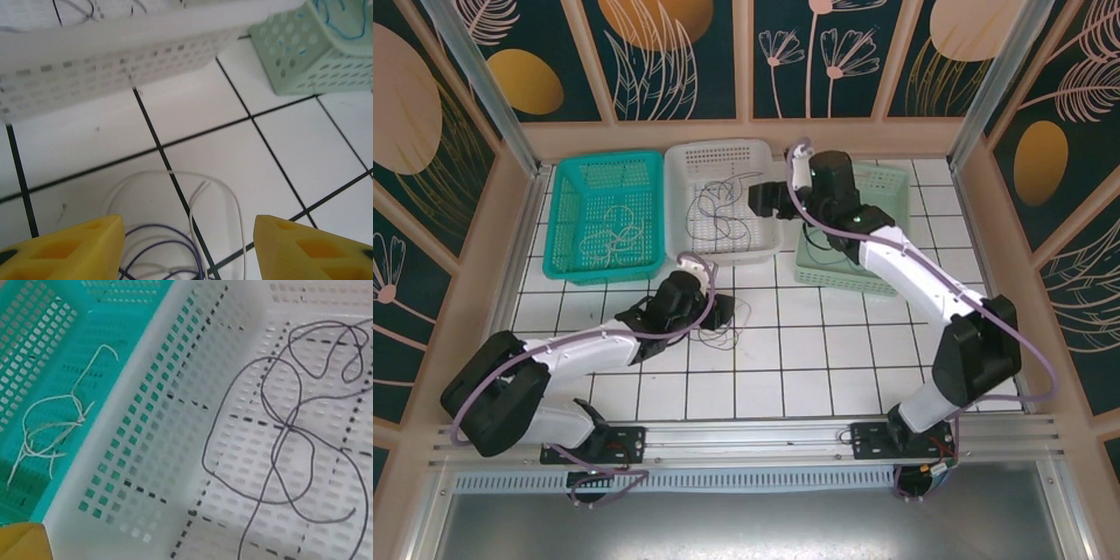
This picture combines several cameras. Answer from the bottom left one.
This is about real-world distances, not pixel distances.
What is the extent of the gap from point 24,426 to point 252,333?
0.300 m

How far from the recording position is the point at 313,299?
1.405 ft

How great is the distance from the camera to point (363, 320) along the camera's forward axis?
1.334 feet

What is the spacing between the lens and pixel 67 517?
33.5 centimetres

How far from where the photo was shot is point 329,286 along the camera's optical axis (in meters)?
0.408

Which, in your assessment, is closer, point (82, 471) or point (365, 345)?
point (82, 471)

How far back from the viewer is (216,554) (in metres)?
0.371

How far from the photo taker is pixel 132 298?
56.1 cm

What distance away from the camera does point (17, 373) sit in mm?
568

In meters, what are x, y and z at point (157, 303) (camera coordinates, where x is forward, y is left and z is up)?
(0.404, 0.027, 0.107)

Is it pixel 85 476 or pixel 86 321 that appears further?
pixel 86 321

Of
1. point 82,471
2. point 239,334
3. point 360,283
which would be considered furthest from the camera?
point 239,334

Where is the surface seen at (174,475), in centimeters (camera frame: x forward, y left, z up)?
(40.4, 1.0, -4.8)

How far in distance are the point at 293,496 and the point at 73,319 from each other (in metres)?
0.398

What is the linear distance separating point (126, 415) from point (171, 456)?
6.1 centimetres

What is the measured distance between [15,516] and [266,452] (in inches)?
10.65

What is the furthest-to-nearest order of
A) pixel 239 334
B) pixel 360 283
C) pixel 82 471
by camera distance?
pixel 239 334, pixel 360 283, pixel 82 471

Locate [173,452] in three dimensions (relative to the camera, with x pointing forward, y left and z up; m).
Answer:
(0.402, 0.011, -0.028)

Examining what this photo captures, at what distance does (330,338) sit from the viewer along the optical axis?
1.362 ft

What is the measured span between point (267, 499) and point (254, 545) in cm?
3.8

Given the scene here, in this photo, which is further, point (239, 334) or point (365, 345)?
point (239, 334)

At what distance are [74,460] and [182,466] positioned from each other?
0.331ft

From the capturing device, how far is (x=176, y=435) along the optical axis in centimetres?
40.4
